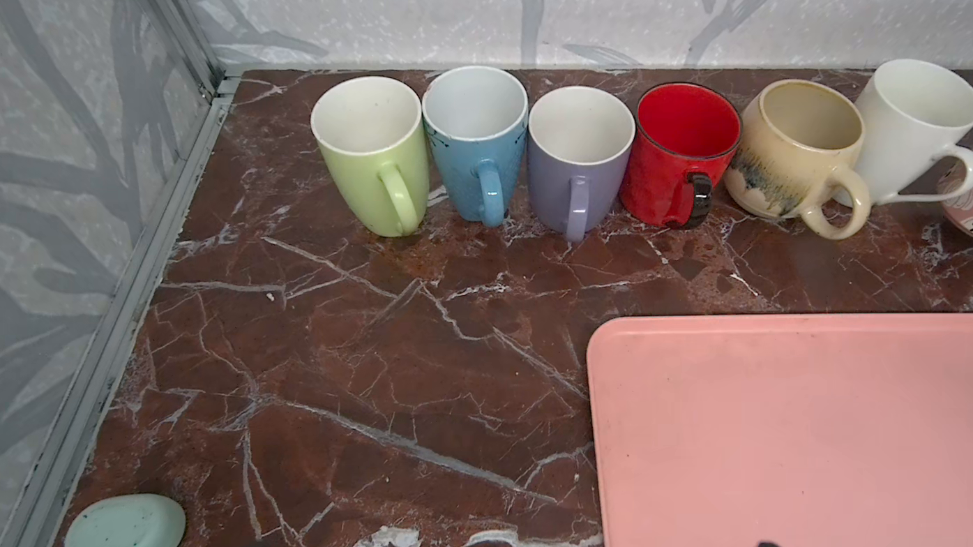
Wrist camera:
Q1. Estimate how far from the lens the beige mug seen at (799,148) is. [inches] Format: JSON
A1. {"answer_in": 14.4}

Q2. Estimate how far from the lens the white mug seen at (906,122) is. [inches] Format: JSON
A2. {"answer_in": 14.5}

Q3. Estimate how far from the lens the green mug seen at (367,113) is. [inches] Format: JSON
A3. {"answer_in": 15.2}

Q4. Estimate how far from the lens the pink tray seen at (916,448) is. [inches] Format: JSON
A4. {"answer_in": 13.4}

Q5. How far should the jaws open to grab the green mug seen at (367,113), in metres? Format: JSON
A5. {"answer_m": 0.073}

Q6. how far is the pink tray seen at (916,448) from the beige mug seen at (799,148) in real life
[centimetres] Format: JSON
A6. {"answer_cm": 22.4}

